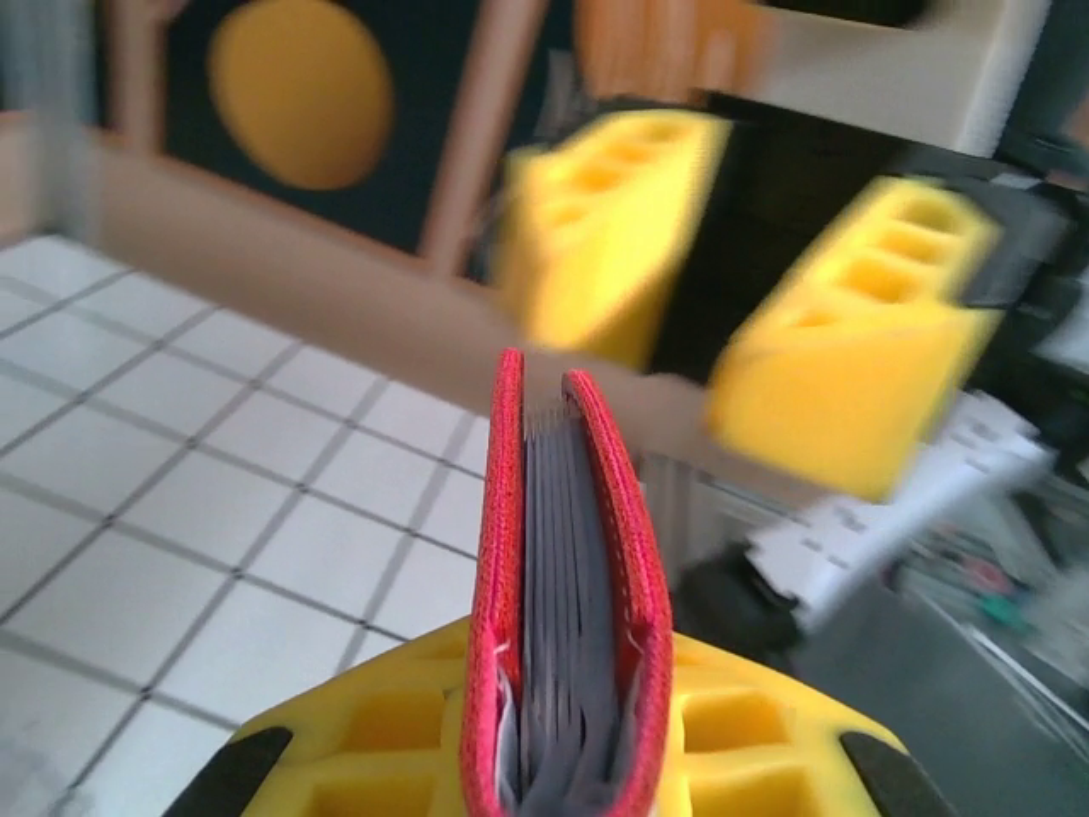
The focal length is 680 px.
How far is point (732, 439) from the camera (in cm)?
9.6
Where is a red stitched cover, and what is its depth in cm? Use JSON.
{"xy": [640, 613], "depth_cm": 6.3}
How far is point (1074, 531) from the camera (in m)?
1.09
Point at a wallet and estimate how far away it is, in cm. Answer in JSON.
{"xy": [569, 662], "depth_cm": 6.4}
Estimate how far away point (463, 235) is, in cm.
70.5
